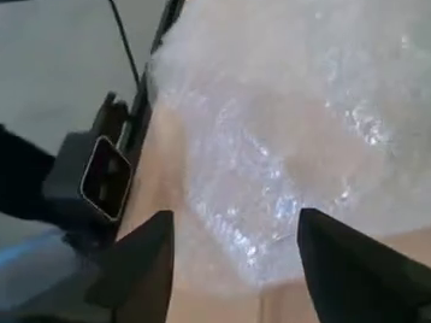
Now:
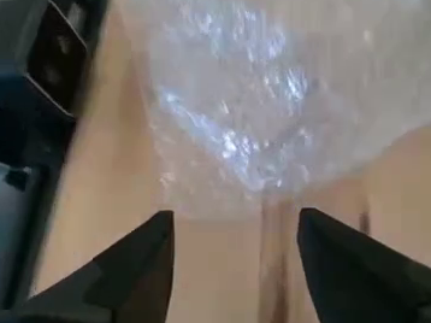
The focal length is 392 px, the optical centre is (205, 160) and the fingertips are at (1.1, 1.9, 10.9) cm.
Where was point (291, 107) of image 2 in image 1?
[287, 214]
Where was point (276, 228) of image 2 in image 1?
[271, 316]
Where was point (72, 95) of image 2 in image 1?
[119, 206]
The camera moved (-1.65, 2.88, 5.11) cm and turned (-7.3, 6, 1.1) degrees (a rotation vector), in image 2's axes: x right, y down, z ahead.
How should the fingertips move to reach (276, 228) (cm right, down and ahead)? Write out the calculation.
Match in image 1: (271, 316)
Lens distortion: small
Corrected for the turn = (271, 316) rotated by (7.3, -6, -1.1) degrees = (230, 258)
Disparity in x = 230 - 276 = -46 px
Pixels from centre = 230 - 205 = 25 px
Depth = (focal length · move right - pixels from centre · move ahead) / disparity = (392 · (-1.65) - 25 · 5.11) / (-46) = (-646.8 - 127.75) / (-46) = -774.55 / (-46) = 16.8 cm
Right of the camera = (x - centre x) · depth / focal length = (276 - 205) · 16.8 / 392 = 3.0 cm
Down from the camera = (y - centre y) · depth / focal length = (228 - 160) · 16.8 / 392 = 2.9 cm
From the fingertips = (right, down, depth) - fingertips = (3.0, 2.9, 16.8) - (1.1, 1.9, 10.9) = (1.9, 1.0, 5.9) cm
Between the fingers? no
